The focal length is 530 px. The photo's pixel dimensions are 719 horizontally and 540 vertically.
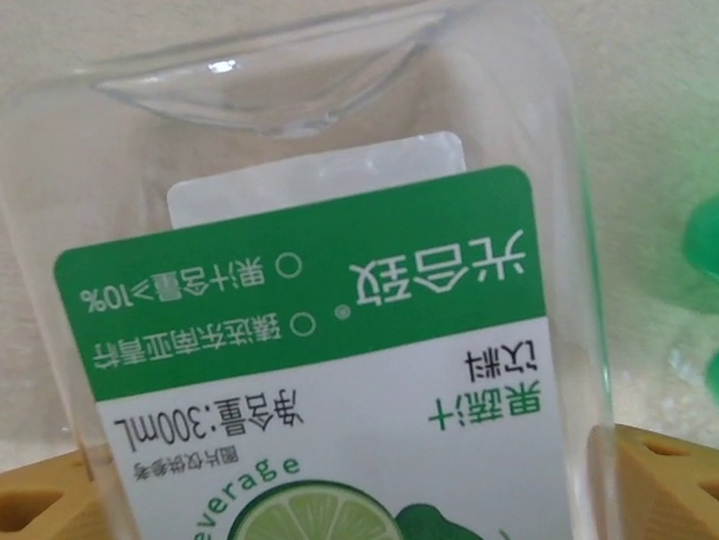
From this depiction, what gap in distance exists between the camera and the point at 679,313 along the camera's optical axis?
0.104 metres

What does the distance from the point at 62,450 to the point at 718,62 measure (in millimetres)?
145

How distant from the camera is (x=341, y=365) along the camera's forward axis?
0.198 feet

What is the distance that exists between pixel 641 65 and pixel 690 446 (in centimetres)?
6.6

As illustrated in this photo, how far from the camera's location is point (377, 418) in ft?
0.202

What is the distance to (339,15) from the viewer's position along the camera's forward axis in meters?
0.089

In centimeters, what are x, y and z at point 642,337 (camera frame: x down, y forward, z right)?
(1.4, 10.5, 5.8)

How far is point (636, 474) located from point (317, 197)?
0.062 metres

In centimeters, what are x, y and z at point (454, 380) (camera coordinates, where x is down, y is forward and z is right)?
(1.3, 6.1, 1.1)

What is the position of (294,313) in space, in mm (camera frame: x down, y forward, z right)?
(5, 59, -7)

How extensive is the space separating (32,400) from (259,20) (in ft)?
0.268

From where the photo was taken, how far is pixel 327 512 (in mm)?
64

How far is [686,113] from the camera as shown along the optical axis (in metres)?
0.096

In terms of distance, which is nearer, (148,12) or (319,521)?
(319,521)

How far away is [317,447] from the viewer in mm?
62

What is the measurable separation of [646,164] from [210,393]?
0.288 ft

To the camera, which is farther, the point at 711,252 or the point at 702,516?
the point at 711,252

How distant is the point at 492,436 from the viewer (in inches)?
2.45

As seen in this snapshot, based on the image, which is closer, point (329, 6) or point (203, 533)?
point (203, 533)

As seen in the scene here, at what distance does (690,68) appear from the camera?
0.095 m

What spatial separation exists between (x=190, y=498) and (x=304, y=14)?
0.251 ft
